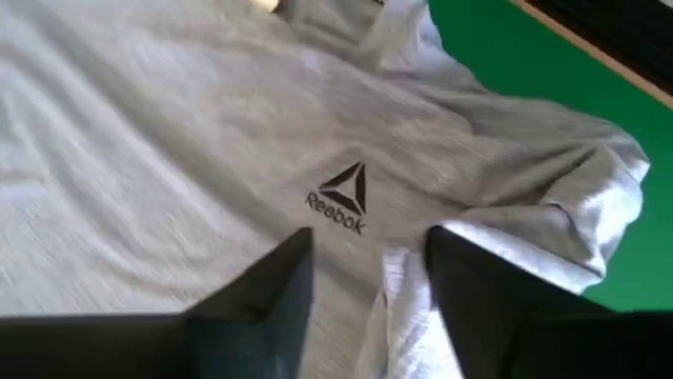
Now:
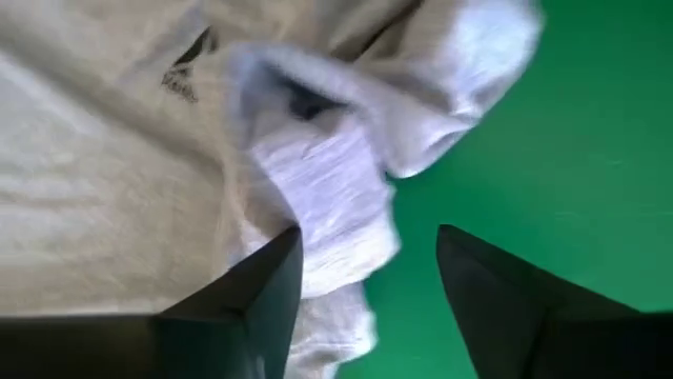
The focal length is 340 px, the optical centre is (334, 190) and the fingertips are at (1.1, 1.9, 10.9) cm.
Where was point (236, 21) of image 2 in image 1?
[390, 165]
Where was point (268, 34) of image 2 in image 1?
[420, 181]
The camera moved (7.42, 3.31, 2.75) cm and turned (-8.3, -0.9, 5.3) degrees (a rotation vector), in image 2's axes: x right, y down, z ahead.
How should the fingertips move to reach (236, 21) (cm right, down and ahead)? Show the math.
Match in image 1: (390, 165)
Lens distortion: small
Corrected for the turn = (390, 165) rotated by (8.3, 0.9, -5.3) degrees = (392, 109)
Disparity in x = 392 − 236 = 156 px
Pixels from centre = 392 − 334 = 58 px
Depth = (focal length × move right − pixels from centre × move ahead) ÷ disparity = (340 × 7.42 − 58 × 2.75) ÷ 156 = (2522.8 − 159.5) ÷ 156 = 2363.3 ÷ 156 = 15.1 cm
Right of the camera = (x − centre x) × depth ÷ focal length = (236 − 334) × 15.1 ÷ 340 = -4.4 cm
Down from the camera = (y − centre y) × depth ÷ focal length = (21 − 190) × 15.1 ÷ 340 = -7.5 cm
From the fingertips = (right, down, depth) − fingertips = (-4.4, -7.5, 15.1) − (1.1, 1.9, 10.9) = (-5.5, -9.4, 4.2) cm
Between the fingers? no
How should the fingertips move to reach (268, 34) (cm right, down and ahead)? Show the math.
Match in image 1: (420, 181)
Lens distortion: small
Corrected for the turn = (420, 181) rotated by (8.3, 0.9, -5.3) degrees = (424, 123)
Disparity in x = 424 − 268 = 156 px
Pixels from centre = 424 − 334 = 90 px
Depth = (focal length × move right − pixels from centre × move ahead) ÷ disparity = (340 × 7.42 − 90 × 2.75) ÷ 156 = (2522.8 − 247.5) ÷ 156 = 2275.3 ÷ 156 = 14.6 cm
Right of the camera = (x − centre x) × depth ÷ focal length = (268 − 334) × 14.6 ÷ 340 = -2.8 cm
Down from the camera = (y − centre y) × depth ÷ focal length = (34 − 190) × 14.6 ÷ 340 = -6.7 cm
From the fingertips = (right, down, depth) − fingertips = (-2.8, -6.7, 14.6) − (1.1, 1.9, 10.9) = (-3.9, -8.6, 3.7) cm
Between the fingers? no
